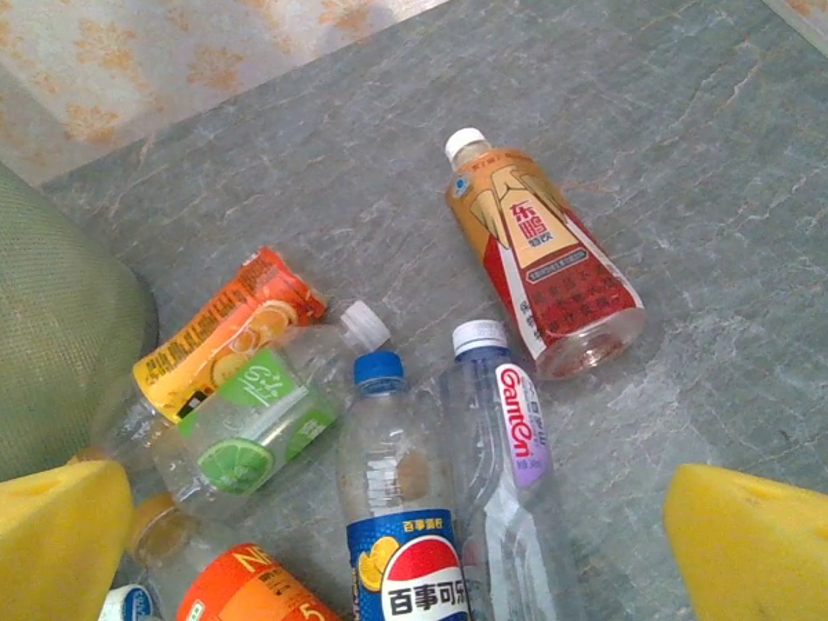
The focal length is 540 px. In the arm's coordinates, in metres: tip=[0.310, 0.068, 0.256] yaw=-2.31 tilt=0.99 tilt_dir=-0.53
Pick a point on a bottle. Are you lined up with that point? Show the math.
Bottle: at (395, 483)
Going straight down, the gripper lands at: (526, 549)
Error right in the picture ≈ -0.062 m
Error up in the picture ≈ 0.031 m
Picture right, in the arm's axes = (cos(yaw), sin(yaw)) = (cos(-2.31), sin(-2.31)) = (-0.674, -0.739)
Picture up, in the arm's axes = (-sin(yaw), cos(yaw)) = (0.739, -0.674)
Move = error right × picture right + error up × picture up = -0.062 × (-0.674, -0.739) + 0.031 × (0.739, -0.674) = (0.065, 0.025) m
Goal = tip + move = (0.310, 0.068) + (0.065, 0.025) = (0.375, 0.093) m
Length of the move = √(0.065² + 0.025²) = 0.070 m
Lined up (within 0.02 m)? 0.070 ≥ 0.02, so no
